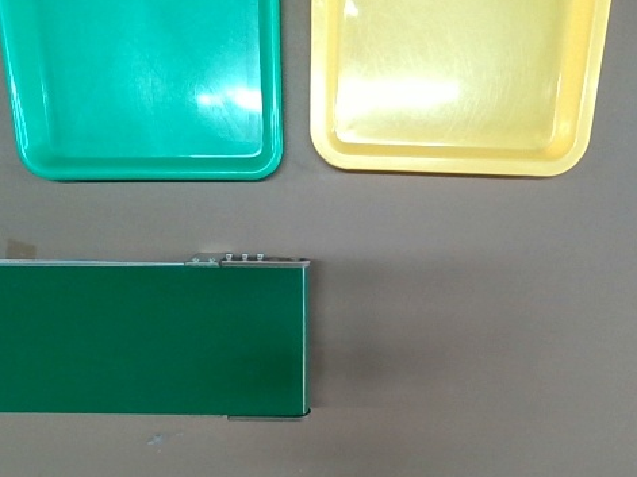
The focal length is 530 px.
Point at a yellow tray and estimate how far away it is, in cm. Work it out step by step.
Location: (436, 81)
Opposite edges: (311, 83), (597, 83)
Size in pixels = 597 - 311 = 286 px
Real size ~ 26.5 cm
Depth = focal length * real size / size in pixels = 530 * 26.5 / 286 = 49.1 cm
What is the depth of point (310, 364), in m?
0.581
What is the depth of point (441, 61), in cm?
49.8
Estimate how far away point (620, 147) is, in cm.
52.1
